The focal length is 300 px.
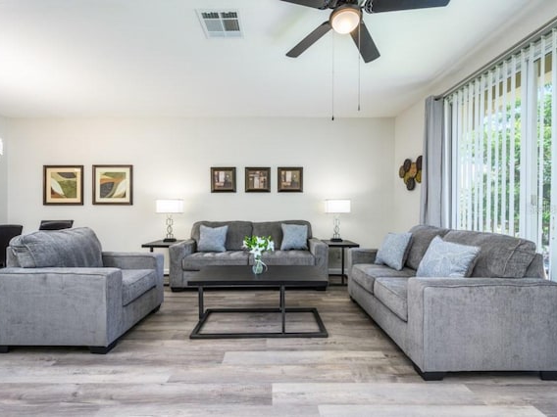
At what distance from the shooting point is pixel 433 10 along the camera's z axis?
2.29m

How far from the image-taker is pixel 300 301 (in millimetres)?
3573

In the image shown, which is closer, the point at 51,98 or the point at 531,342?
the point at 531,342

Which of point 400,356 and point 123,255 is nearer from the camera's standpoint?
point 400,356

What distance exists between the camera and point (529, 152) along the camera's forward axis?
247 cm

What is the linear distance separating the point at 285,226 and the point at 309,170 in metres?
1.06

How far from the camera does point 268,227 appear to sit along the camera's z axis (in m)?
4.65

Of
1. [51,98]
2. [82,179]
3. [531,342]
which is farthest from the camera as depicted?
[82,179]

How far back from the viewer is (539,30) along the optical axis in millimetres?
2313

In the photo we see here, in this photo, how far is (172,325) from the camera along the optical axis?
2791mm

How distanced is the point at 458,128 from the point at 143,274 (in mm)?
3662

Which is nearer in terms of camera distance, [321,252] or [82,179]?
[321,252]

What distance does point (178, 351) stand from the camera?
7.45 ft

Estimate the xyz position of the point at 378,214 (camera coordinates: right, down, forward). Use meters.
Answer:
(1.63, 0.10, 5.01)

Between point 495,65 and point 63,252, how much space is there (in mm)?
4157

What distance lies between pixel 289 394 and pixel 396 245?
78.8 inches

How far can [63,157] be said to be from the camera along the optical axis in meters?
4.87

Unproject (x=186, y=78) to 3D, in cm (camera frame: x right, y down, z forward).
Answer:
(-105, -149, 344)

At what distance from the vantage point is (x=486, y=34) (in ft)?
8.73

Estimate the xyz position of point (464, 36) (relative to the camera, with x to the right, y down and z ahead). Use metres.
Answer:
(1.61, -1.49, 2.67)

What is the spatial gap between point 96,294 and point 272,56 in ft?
8.45

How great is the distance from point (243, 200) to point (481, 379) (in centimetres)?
373

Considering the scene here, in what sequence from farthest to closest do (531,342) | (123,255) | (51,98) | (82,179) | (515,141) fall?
(82,179), (51,98), (123,255), (515,141), (531,342)
